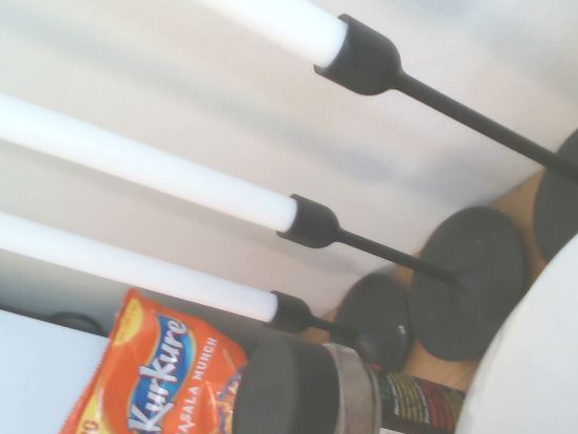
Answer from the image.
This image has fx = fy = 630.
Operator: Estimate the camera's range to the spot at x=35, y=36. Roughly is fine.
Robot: ~36 cm
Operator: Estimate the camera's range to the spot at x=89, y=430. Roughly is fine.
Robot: ~53 cm
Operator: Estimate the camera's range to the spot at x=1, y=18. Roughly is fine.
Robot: ~35 cm
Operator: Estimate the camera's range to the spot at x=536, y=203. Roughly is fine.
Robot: ~38 cm
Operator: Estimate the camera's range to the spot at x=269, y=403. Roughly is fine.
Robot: ~29 cm
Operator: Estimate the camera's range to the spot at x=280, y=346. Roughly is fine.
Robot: ~29 cm
